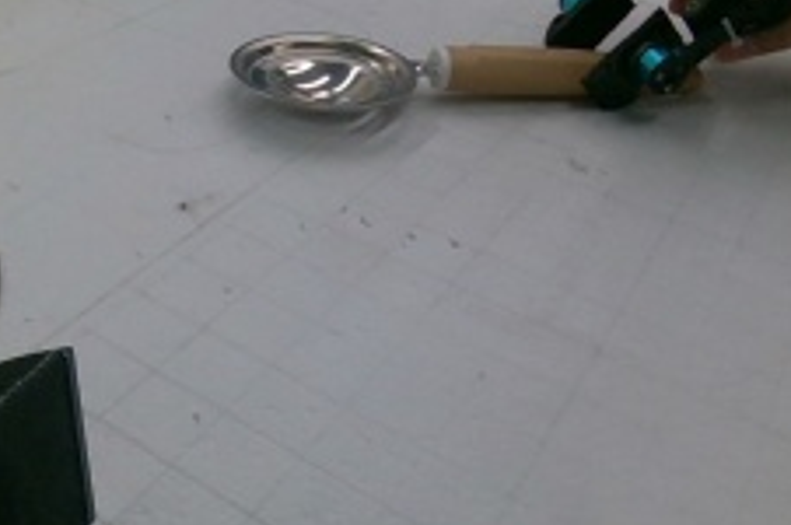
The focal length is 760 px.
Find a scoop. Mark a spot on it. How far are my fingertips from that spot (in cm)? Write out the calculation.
Where the fingertips would meet: pixel (439, 390), depth: about 11.4 cm
Scoop: pixel (327, 71), depth: about 31.1 cm
Forward = object depth - fingertip depth = 31.1 - 11.4 = 19.7 cm
Right of the fingertips: about -2.9 cm
Down from the fingertips: about -11.7 cm
Straight-line distance = sqrt(forward^2 + right^2 + down^2) = sqrt(19.7^2 + (-2.9)^2 + (-11.7)^2) = 23.1 cm
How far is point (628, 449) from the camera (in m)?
0.194
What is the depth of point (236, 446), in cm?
18.4
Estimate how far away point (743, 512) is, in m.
0.184
